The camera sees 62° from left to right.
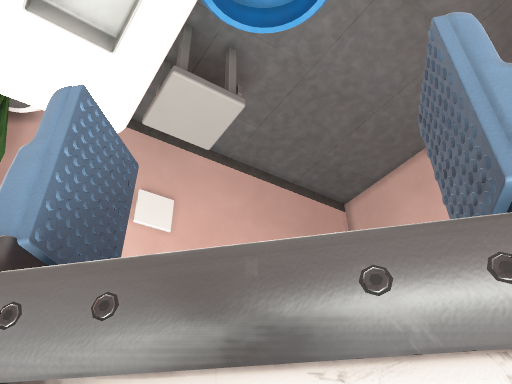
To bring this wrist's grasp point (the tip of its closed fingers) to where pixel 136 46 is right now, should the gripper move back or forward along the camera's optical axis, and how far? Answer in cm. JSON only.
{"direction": "forward", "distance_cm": 44.2}

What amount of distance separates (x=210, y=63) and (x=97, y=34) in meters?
1.108

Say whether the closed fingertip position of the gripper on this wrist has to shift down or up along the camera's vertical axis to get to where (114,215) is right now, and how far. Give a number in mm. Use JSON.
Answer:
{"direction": "down", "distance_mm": 34}

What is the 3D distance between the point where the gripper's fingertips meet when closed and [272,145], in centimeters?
186.7

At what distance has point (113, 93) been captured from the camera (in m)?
0.635

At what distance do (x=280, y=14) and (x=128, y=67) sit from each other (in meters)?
0.936

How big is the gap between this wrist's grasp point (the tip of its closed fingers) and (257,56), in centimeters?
153.6

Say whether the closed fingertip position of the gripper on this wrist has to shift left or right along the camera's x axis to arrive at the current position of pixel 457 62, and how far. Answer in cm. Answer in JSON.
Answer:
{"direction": "right", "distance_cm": 4.4}

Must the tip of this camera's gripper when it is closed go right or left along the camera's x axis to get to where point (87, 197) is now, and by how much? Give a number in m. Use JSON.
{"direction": "left", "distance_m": 0.047}

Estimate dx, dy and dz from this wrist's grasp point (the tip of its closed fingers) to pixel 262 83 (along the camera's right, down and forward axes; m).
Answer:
(0.025, -0.406, 1.561)

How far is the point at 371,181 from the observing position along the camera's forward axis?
2.222 m

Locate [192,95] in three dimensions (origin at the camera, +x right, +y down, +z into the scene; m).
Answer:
(-0.200, -0.304, 1.335)

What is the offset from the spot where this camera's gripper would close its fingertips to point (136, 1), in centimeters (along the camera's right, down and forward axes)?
(-14.4, -20.0, 37.6)

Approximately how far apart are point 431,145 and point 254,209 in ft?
6.051

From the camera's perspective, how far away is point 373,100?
5.815 feet

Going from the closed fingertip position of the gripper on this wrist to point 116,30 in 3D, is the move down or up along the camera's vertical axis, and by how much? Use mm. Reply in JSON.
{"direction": "up", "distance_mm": 182}

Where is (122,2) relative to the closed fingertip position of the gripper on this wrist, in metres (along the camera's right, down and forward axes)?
(-0.164, -0.205, 0.389)

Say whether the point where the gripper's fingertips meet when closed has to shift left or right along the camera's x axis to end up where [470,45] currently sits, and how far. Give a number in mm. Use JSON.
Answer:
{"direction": "right", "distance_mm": 47}

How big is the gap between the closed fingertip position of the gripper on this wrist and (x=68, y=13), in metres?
0.501

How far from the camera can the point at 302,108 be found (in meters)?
1.801
